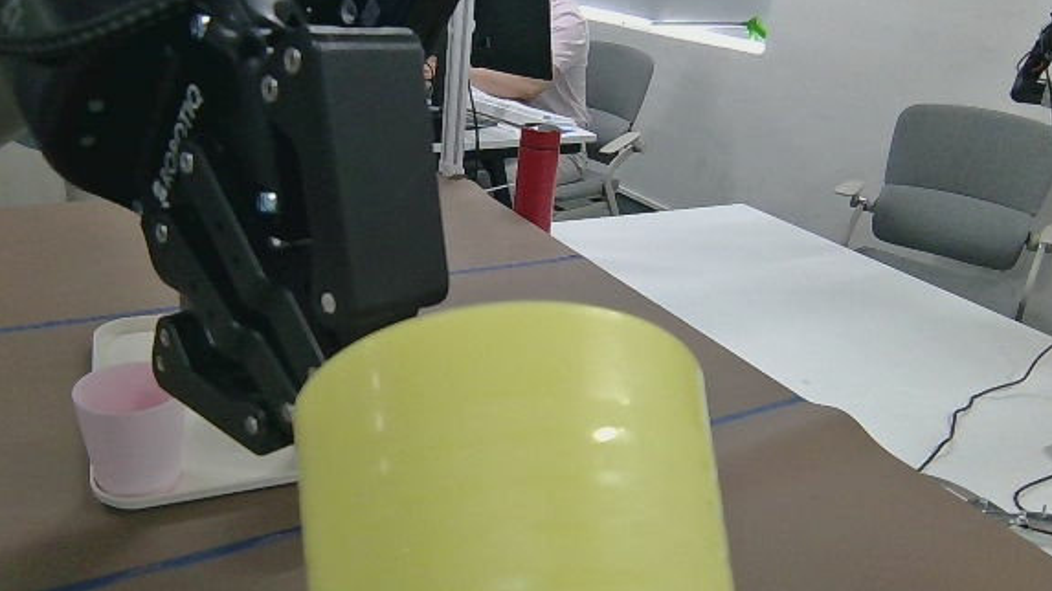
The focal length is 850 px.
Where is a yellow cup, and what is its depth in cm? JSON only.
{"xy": [516, 536], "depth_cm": 12.3}
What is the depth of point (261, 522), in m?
0.612
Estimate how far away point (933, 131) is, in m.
2.461
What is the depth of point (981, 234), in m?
2.377
